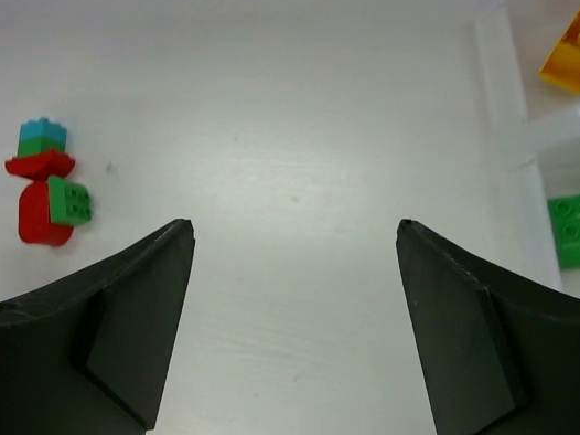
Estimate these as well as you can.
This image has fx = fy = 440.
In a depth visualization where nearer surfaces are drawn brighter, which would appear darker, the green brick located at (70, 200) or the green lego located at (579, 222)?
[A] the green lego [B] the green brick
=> [B] the green brick
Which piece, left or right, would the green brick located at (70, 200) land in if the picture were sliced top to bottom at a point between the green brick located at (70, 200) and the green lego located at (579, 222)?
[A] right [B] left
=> [B] left
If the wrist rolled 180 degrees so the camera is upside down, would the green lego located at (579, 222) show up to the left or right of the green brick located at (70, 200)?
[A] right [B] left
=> [B] left
